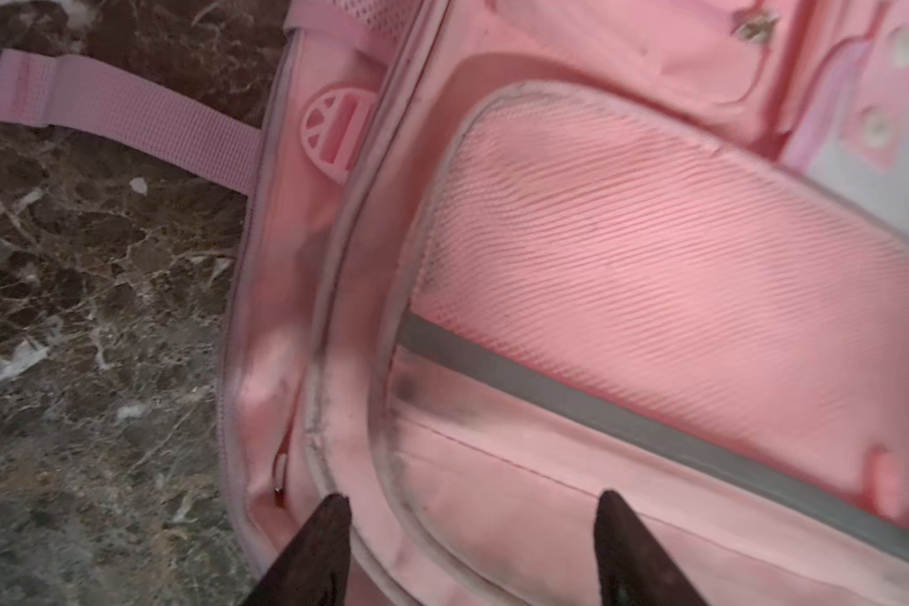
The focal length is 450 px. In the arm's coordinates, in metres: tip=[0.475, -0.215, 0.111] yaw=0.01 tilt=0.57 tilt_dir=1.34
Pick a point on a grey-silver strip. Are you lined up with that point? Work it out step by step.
Grey-silver strip: pixel (637, 423)
Spot straight below the gripper: (450, 475)
Error right in the image ≈ 0.053 m
Error up in the image ≈ 0.011 m
Image right, in the arm's axes = (cos(yaw), sin(yaw)) = (cos(0.01), sin(0.01)) = (1.000, 0.010)
Image up, in the arm's axes = (-sin(yaw), cos(yaw)) = (-0.010, 1.000)
Move = error right × image right + error up × image up = 0.053 × (1.000, 0.010) + 0.011 × (-0.010, 1.000) = (0.053, 0.012) m
Goal = tip + move = (0.475, -0.215) + (0.053, 0.012) = (0.528, -0.203) m
Distance to move = √(0.053² + 0.012²) = 0.054 m
Lined up (within 0.02 m)? 0.054 ≥ 0.02, so no
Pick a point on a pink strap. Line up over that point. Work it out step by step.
Pink strap: pixel (120, 120)
Spot straight below the gripper: (450, 475)
Error right in the image ≈ -0.121 m
Error up in the image ≈ 0.109 m
Image right, in the arm's axes = (cos(yaw), sin(yaw)) = (cos(0.01), sin(0.01)) = (1.000, 0.010)
Image up, in the arm's axes = (-sin(yaw), cos(yaw)) = (-0.010, 1.000)
Move = error right × image right + error up × image up = -0.121 × (1.000, 0.010) + 0.109 × (-0.010, 1.000) = (-0.122, 0.108) m
Goal = tip + move = (0.475, -0.215) + (-0.122, 0.108) = (0.353, -0.107) m
Distance to move = √((-0.122)² + 0.108²) = 0.163 m
Lined up to begin with (within 0.02 m)? 0.163 ≥ 0.02, so no
